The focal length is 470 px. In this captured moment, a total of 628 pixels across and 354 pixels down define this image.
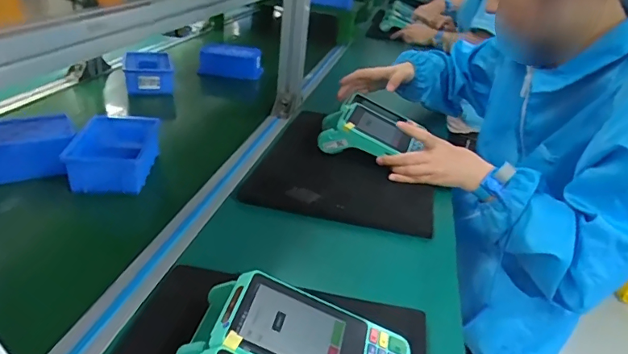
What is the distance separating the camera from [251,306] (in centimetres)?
35.4

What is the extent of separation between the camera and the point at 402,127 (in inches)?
25.41

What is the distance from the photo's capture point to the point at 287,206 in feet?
2.027

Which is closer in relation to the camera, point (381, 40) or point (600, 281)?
point (600, 281)

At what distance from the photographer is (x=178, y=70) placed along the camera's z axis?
4.423 ft

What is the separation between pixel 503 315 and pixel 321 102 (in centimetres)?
69.5

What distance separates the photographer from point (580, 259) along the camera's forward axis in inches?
23.40

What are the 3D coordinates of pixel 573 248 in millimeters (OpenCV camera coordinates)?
(336, 93, 606)

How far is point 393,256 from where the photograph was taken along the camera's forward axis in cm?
57.0

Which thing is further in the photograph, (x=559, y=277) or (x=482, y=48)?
(x=482, y=48)

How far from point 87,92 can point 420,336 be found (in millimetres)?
805

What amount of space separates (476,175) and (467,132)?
98.2 cm

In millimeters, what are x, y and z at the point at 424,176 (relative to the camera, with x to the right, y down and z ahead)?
(158, -1, 672)

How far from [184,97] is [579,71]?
0.979 m

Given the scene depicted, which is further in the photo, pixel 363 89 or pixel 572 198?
pixel 363 89

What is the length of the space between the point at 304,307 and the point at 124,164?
1.065ft

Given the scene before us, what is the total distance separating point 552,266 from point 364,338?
0.371m

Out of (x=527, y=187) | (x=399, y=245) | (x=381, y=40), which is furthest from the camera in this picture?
(x=381, y=40)

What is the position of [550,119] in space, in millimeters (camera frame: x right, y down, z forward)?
(346, -84, 686)

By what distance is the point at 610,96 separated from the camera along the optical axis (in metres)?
0.580

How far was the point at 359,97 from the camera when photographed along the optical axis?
804 millimetres

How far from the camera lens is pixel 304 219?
0.606 meters

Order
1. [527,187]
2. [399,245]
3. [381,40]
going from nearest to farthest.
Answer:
[399,245]
[527,187]
[381,40]
